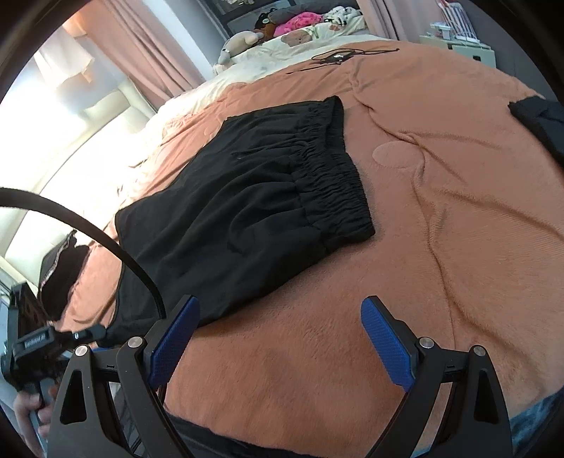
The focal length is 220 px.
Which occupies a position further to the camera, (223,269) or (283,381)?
(223,269)

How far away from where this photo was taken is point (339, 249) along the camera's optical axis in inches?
5.86

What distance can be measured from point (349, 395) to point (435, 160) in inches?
7.67

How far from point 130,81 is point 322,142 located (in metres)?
1.574

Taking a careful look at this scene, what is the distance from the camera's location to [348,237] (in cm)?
14.4

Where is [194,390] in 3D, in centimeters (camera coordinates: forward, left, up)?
(12.8, 6.3, -11.4)

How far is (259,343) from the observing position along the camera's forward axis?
134 mm

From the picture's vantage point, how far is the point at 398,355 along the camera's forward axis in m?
0.064

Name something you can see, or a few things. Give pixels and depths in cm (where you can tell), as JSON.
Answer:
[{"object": "gathered elastic waistband", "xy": [331, 176], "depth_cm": 17.6}, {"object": "pants", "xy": [229, 218]}, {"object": "dark cable", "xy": [338, 56]}]

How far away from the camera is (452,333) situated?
3.36 inches

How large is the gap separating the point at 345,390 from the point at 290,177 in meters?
0.172

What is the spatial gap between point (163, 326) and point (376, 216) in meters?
0.150

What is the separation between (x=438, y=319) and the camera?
0.094m

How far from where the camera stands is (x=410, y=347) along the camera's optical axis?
0.206 ft

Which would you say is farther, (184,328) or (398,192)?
(398,192)

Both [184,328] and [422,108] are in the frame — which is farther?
[422,108]

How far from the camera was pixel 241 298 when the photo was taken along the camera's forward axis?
0.484 feet

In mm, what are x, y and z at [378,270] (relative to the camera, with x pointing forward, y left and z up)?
(129, -62, -20)
